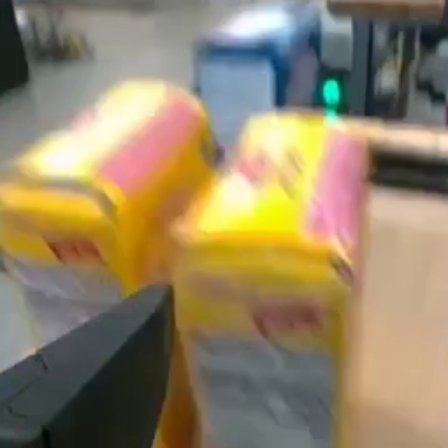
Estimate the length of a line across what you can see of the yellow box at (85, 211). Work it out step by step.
Actual size: about 7.8 cm
Edge pixels: (3, 254), (214, 145)
Apparent size = sqrt((214 - 3)^2 + (254 - 145)^2) = 237 px
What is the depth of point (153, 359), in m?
0.091
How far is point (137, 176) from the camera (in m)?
0.157
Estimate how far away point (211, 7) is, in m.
5.035
